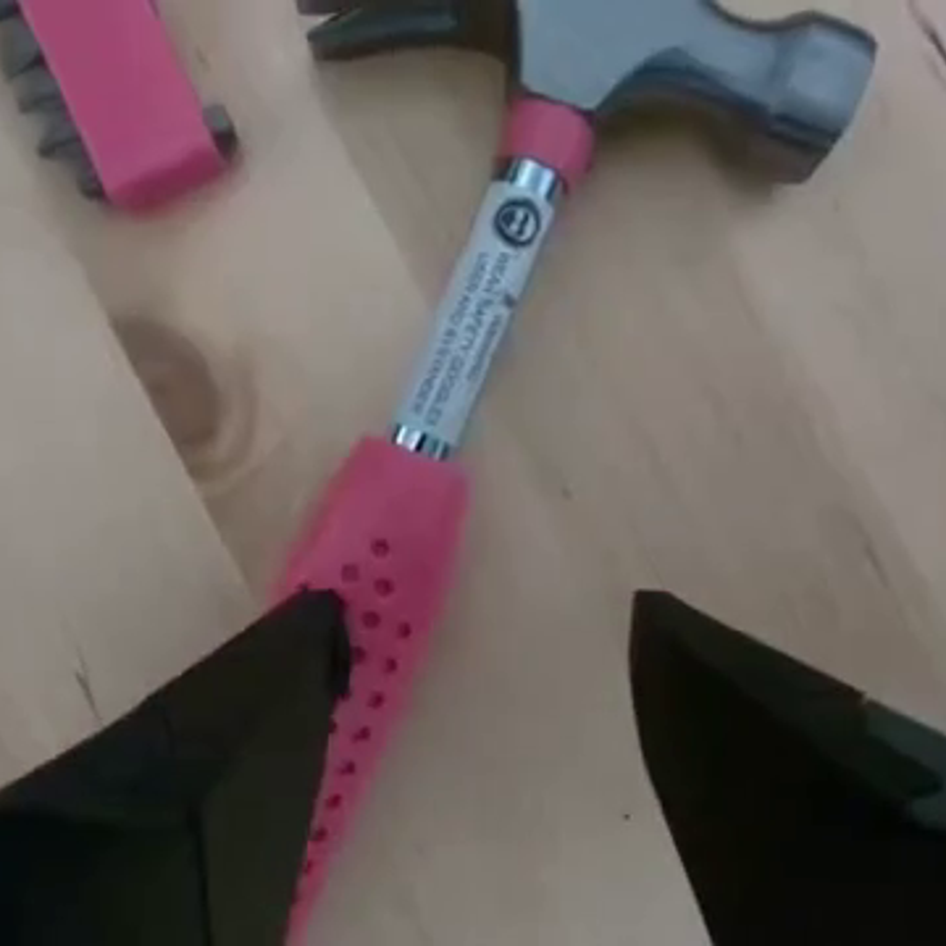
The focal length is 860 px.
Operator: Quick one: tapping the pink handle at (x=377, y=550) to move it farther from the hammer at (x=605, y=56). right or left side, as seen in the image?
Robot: Right.
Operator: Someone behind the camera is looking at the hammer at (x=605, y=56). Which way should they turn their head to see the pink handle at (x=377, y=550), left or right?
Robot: Left.
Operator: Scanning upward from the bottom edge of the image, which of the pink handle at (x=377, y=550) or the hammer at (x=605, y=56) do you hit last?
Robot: The hammer.
